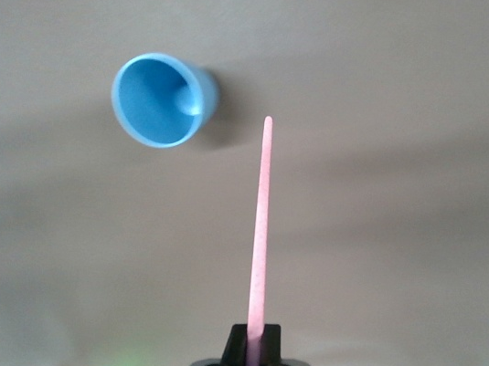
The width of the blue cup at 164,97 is 9 centimeters.
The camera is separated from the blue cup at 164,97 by 39 centimeters.
